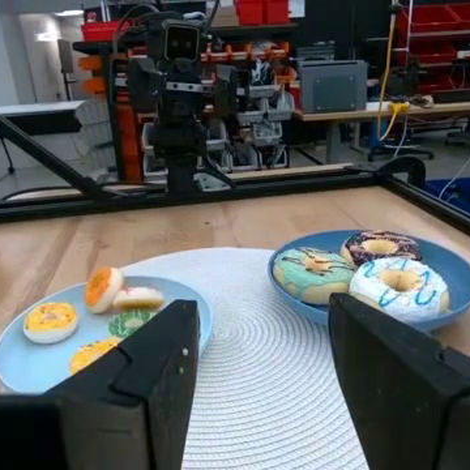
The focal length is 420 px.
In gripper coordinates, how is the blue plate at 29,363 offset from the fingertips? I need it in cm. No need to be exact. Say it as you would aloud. Left seventeen centimetres; down seventeen centimetres; forward twenty centimetres
